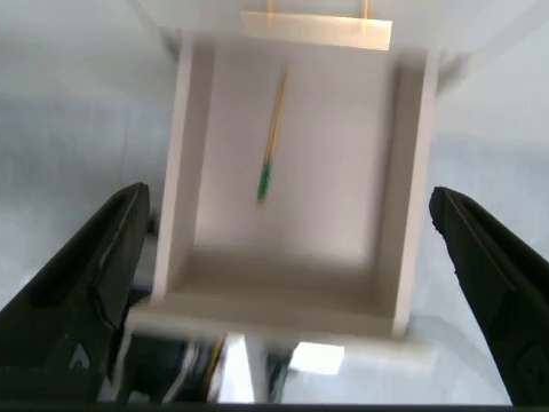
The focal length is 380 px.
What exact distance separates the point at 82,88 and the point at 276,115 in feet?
1.39

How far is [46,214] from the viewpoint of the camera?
104.6cm

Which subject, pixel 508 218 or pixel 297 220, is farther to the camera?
pixel 508 218

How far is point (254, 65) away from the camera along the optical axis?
62.6 centimetres

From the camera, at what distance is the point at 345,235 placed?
636 millimetres

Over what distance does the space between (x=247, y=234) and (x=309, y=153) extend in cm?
17.2

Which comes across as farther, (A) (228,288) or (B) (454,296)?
(B) (454,296)

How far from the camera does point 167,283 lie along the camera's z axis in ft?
1.73

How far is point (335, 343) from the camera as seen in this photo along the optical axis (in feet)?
1.53

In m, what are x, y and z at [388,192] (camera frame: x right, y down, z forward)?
(0.182, -0.021, 0.606)

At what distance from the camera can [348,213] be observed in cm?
63.4

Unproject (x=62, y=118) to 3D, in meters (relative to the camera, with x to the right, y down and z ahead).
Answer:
(-0.588, -0.243, 1.017)

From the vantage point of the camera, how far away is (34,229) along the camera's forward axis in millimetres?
1052

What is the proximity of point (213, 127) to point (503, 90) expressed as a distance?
0.47 metres

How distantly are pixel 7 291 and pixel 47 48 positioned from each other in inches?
33.88

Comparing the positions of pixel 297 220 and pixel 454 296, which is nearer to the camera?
pixel 297 220

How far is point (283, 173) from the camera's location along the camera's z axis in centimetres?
63.6

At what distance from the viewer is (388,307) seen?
0.54m

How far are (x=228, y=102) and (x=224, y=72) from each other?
49mm

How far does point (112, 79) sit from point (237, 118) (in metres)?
0.25

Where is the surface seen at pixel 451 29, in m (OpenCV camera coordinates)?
(0.184, -0.185, 0.392)
